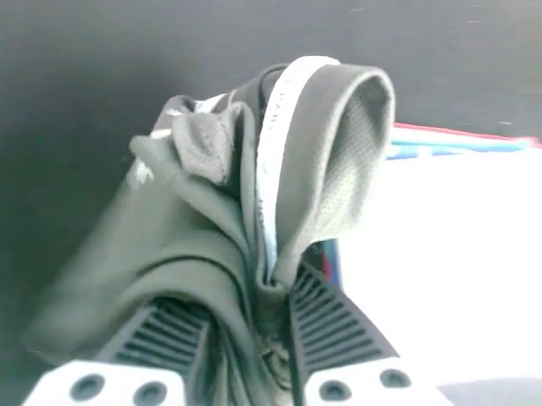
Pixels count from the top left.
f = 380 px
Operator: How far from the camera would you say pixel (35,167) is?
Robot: 0.317m
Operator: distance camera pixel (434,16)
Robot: 0.345m
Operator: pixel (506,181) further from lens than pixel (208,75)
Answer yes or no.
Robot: no
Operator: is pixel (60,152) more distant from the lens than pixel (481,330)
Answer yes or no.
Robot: yes
